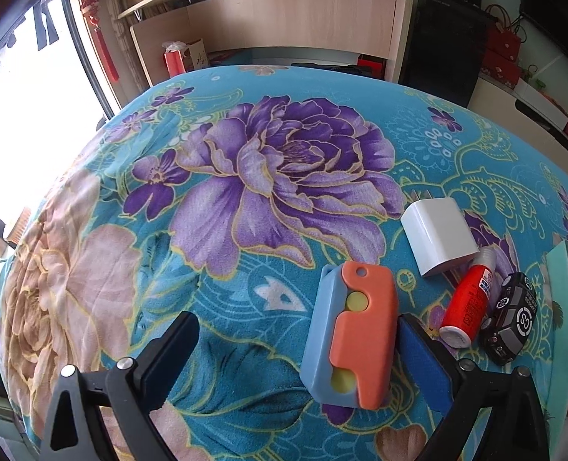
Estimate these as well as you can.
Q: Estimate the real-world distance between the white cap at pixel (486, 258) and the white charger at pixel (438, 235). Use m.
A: It's about 0.049m.
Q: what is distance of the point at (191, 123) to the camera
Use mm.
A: Depth: 226mm.
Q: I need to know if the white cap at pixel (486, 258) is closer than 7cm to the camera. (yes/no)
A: No.
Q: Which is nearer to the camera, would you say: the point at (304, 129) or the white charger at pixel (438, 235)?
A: Closer: the white charger at pixel (438, 235)
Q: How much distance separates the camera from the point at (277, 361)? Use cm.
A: The depth is 10.6cm.
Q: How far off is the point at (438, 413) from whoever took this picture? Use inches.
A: Looks like 3.1in.
